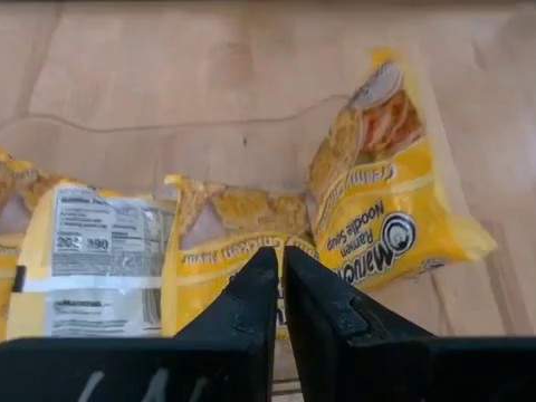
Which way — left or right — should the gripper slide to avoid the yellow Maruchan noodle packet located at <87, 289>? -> right
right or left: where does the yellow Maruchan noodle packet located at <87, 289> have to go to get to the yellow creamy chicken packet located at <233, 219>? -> right
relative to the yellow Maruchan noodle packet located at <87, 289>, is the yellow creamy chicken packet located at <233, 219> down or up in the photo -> up
